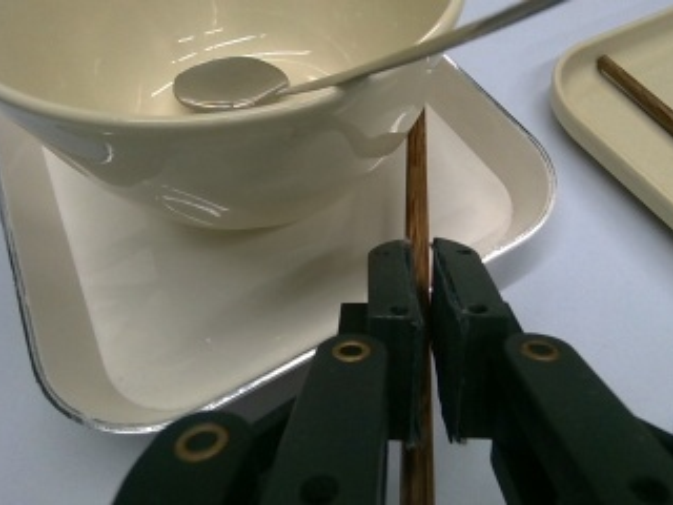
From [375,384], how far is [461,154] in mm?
118

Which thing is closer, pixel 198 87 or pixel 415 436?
pixel 415 436

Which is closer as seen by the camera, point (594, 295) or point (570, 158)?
point (594, 295)

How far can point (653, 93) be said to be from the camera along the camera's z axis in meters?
0.173

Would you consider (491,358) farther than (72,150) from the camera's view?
No

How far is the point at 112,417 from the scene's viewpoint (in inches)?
4.20

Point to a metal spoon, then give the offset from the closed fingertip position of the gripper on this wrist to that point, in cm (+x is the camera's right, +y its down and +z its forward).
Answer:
(232, 83), offset (-5.4, -6.5, 4.7)

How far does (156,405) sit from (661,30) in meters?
0.242

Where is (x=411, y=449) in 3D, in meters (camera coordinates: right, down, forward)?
(0.013, 0.035, 0.080)

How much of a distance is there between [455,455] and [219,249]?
0.291 feet

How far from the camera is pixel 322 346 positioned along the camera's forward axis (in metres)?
0.073

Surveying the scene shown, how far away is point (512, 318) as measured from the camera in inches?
2.94

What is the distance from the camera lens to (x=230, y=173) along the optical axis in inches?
3.66

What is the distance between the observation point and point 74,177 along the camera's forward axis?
0.162m

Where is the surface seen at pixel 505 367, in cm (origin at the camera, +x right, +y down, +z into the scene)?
(2.6, 1.8, 6.8)

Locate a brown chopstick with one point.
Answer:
(415, 198)

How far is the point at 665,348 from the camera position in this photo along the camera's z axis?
12.1 centimetres

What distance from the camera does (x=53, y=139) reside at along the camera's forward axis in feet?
0.306

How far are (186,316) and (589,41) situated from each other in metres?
0.183
